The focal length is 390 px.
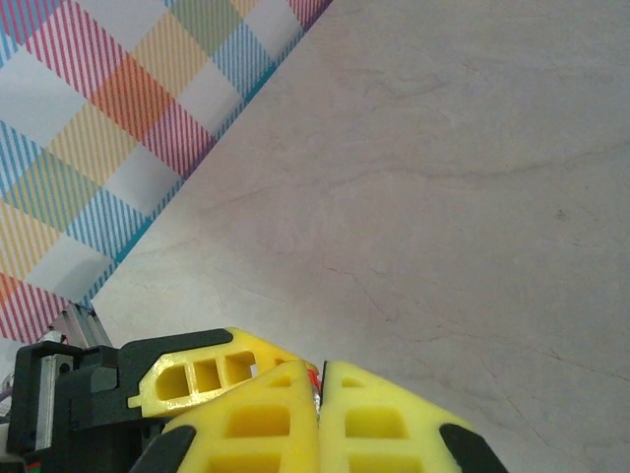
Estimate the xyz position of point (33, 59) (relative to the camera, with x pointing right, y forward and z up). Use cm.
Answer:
(-34.2, 47.4, 22.0)

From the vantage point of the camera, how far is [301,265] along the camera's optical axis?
38.8cm

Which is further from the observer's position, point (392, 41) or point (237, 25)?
point (237, 25)

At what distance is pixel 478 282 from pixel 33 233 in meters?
0.572

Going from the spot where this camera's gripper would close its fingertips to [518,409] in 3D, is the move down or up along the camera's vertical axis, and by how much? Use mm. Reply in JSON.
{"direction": "down", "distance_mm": 70}

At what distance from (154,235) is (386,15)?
460 mm

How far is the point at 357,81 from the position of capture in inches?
19.59

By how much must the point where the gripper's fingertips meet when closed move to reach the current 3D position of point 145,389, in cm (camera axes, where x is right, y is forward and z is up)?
(-5.7, 3.6, -1.6)

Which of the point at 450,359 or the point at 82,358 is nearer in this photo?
the point at 82,358

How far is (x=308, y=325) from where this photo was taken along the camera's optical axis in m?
0.347

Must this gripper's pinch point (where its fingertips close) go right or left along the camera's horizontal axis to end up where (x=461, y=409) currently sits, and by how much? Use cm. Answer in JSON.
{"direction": "right", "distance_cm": 9.7}

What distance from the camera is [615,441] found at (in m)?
0.206

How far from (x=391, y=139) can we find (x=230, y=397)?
1.242 ft

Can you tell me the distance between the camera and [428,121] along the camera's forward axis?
0.396 m

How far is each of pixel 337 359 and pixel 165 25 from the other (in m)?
0.525

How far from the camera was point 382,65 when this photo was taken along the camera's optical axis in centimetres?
48.8

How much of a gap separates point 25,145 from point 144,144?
150 mm

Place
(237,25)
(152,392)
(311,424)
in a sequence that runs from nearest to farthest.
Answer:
(311,424), (152,392), (237,25)

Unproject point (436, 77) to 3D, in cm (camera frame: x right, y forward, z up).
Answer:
(13.9, 42.4, 17.7)

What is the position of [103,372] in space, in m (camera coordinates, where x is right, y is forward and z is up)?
(-0.070, 0.129, -0.045)

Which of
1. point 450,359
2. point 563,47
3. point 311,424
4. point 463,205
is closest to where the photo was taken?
point 311,424

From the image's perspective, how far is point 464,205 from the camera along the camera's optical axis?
32.6cm

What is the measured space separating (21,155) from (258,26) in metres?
0.407

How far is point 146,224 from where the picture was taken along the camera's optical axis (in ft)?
2.086

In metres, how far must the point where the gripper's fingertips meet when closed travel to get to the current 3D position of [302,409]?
0.025

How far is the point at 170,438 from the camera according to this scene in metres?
0.060
